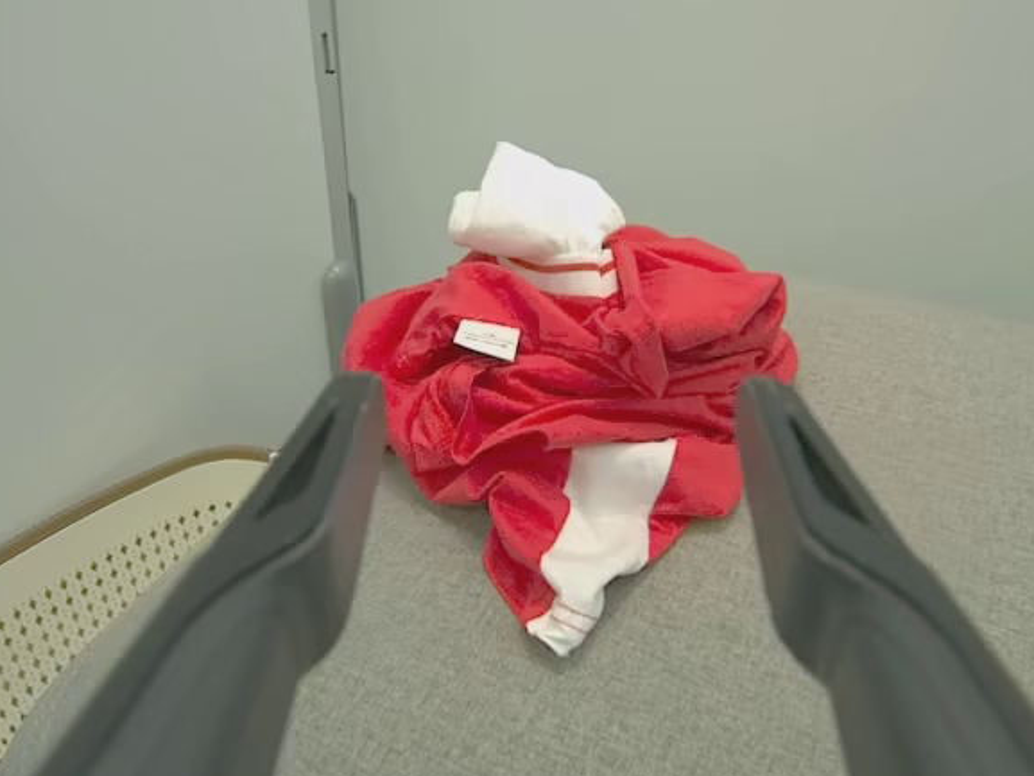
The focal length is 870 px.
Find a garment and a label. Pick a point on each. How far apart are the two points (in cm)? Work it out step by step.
Garment: pixel (576, 436), depth: about 31.7 cm
Label: pixel (490, 337), depth: about 36.3 cm
Difference across the image: about 4.9 cm
Depth difference = 36.3 - 31.7 = 4.6 cm
Total distance = sqrt(difference across the image^2 + depth difference^2) = sqrt(4.9^2 + 4.6^2) = 6.7 cm
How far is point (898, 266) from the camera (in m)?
0.82
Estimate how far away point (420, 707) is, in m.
0.28
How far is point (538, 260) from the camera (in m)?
0.39
